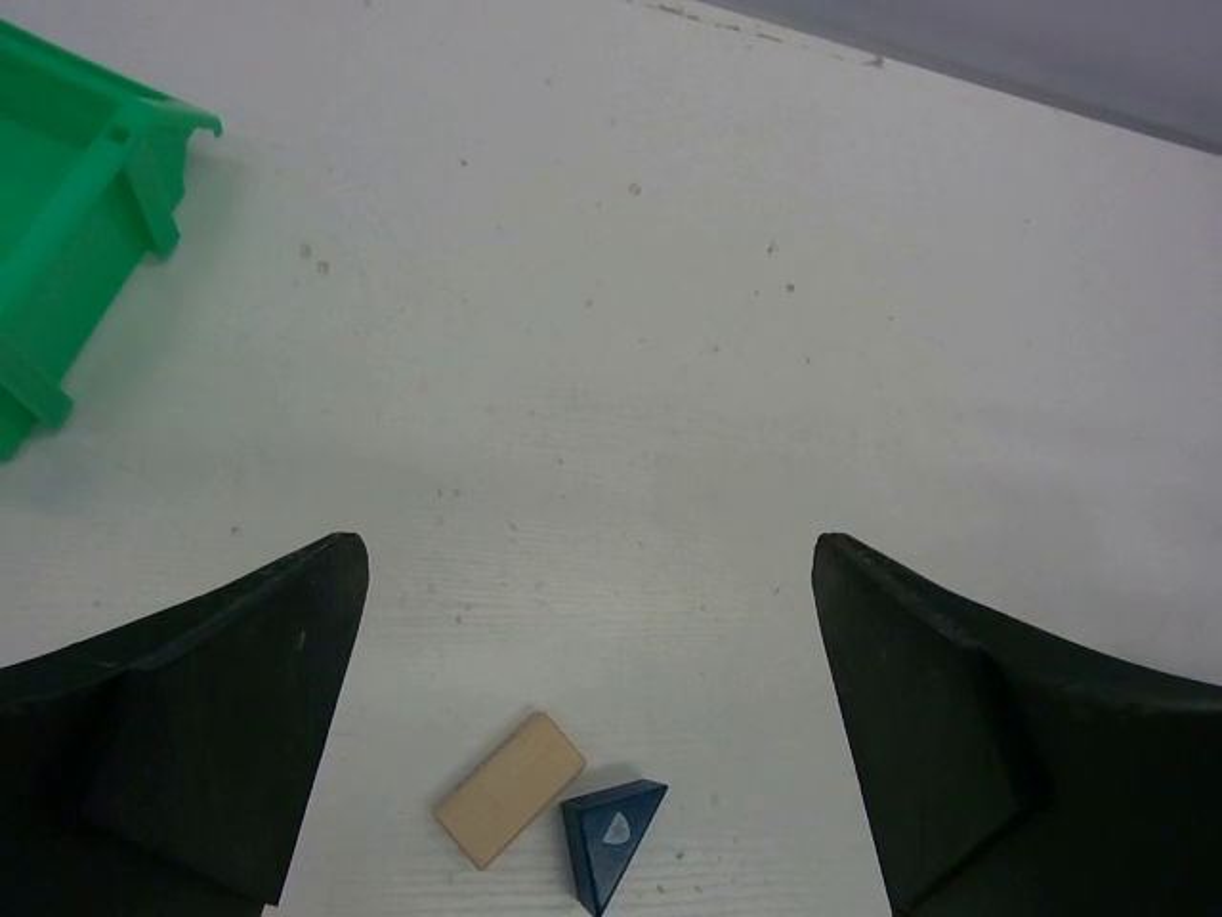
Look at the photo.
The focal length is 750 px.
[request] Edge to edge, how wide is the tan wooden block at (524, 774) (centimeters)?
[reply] 3.1 centimeters.
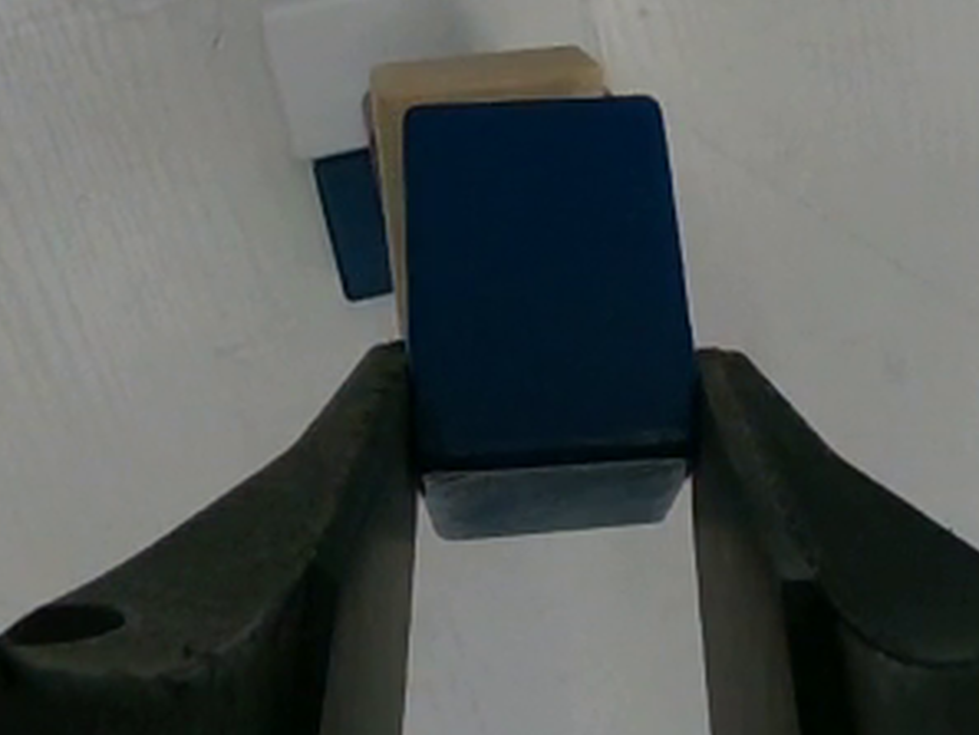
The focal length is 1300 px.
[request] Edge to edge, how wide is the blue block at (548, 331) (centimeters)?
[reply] 2.9 centimeters.
